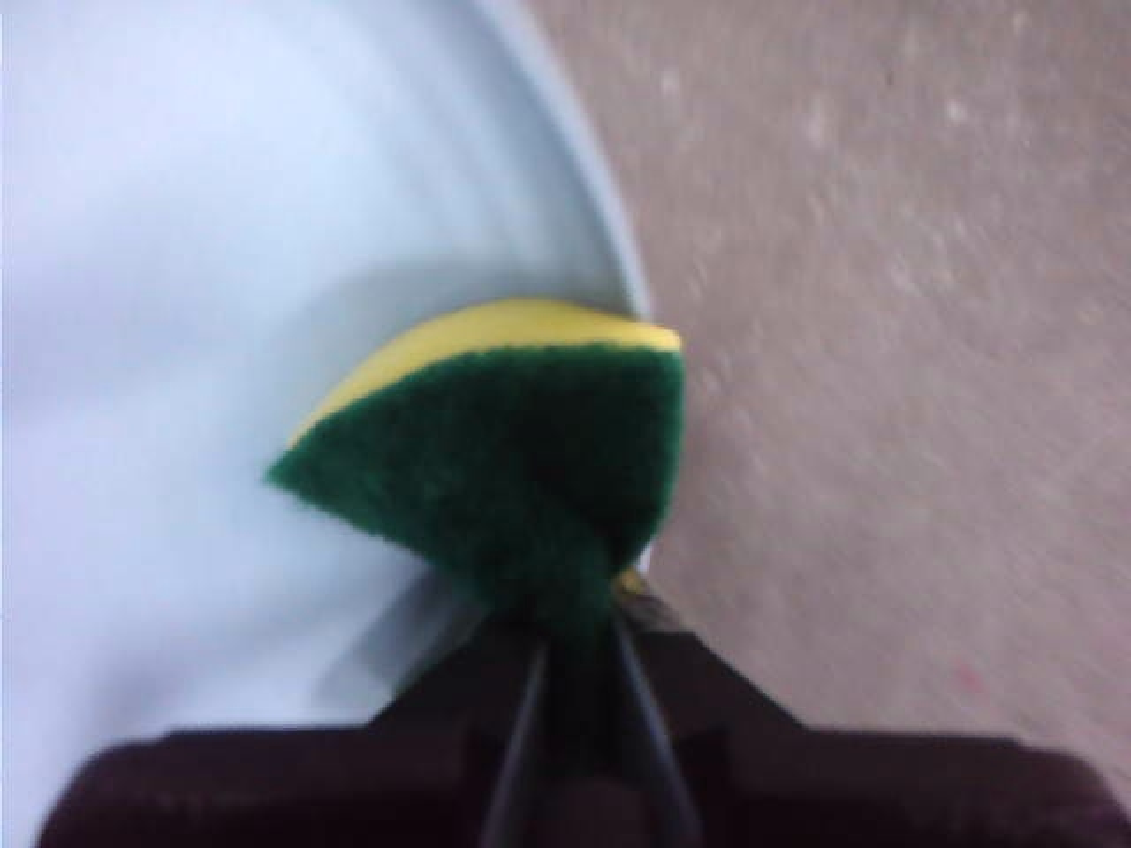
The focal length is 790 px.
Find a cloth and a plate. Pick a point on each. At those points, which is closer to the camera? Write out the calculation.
Cloth: at (515, 460), depth: about 12.7 cm
Plate: at (179, 354), depth: about 15.2 cm
Compare the depths: 12.7 < 15.2
Closer: cloth
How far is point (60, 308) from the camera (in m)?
0.143
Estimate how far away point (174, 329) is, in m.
0.151
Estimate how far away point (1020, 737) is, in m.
0.339
